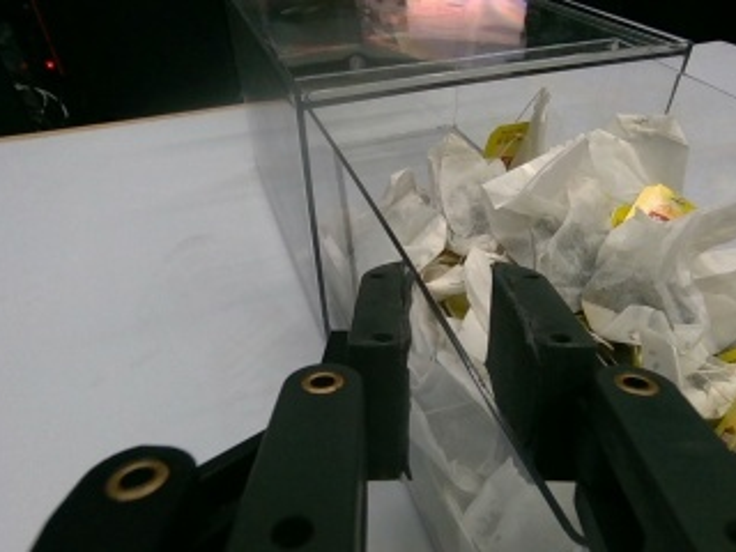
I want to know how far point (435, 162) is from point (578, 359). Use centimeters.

About 13.6 centimeters.

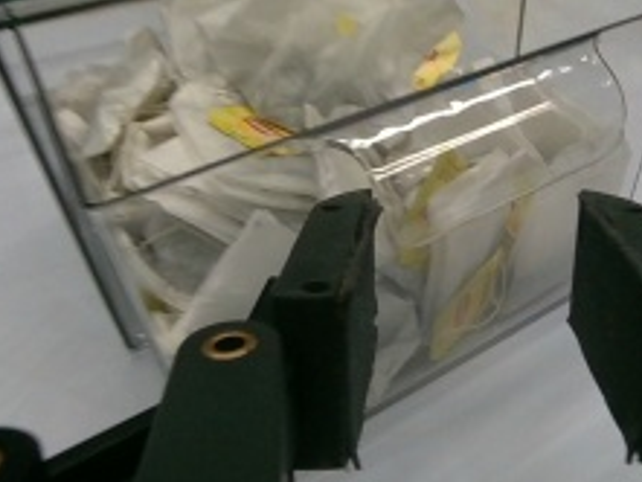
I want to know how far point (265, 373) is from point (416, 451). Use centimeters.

About 12.3 centimeters.

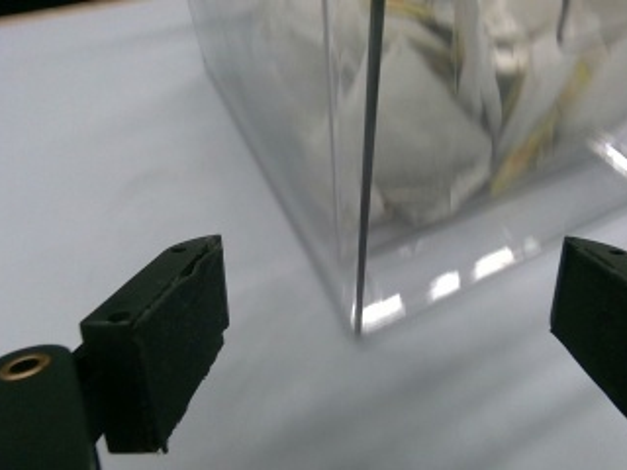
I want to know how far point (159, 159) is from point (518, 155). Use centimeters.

About 15.5 centimeters.

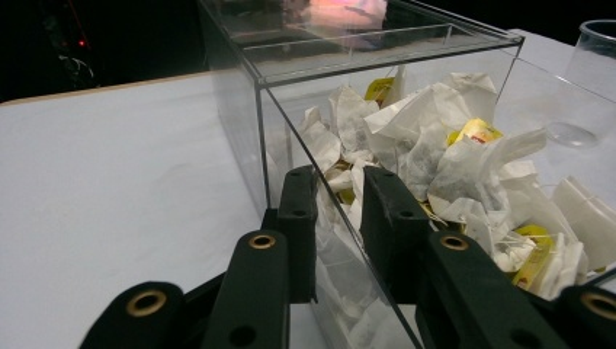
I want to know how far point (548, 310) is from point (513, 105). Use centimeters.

About 17.3 centimeters.

